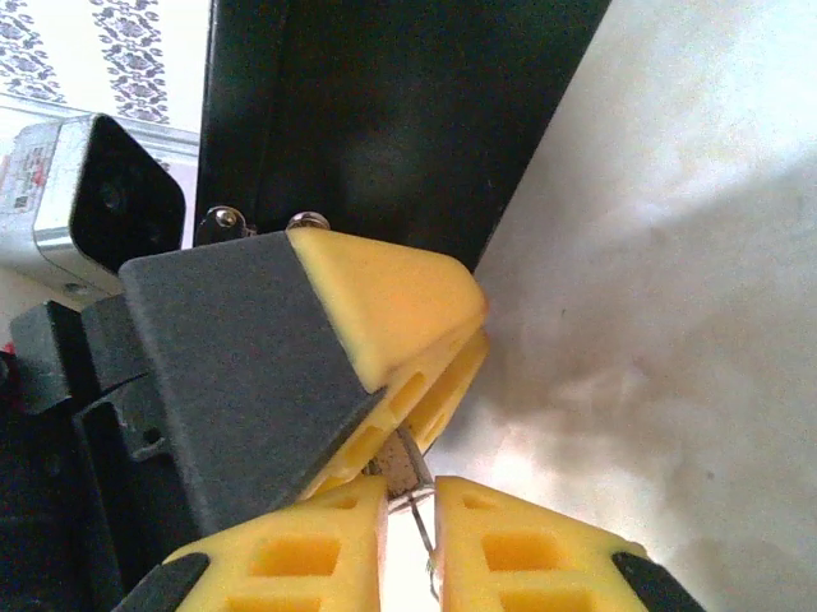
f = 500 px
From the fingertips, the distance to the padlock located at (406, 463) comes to 0.8 cm.
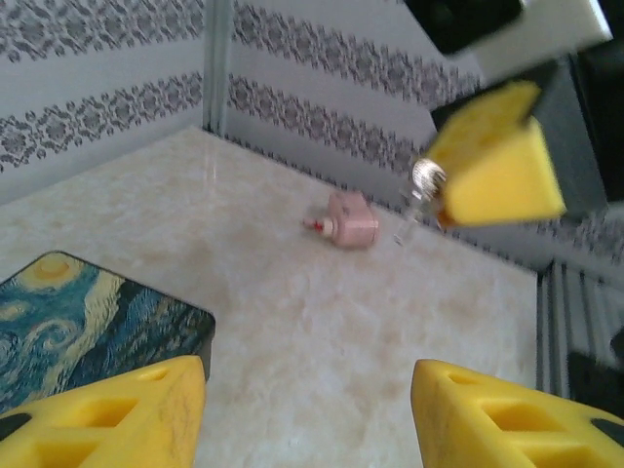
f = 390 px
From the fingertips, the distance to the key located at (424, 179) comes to 7.8 cm.
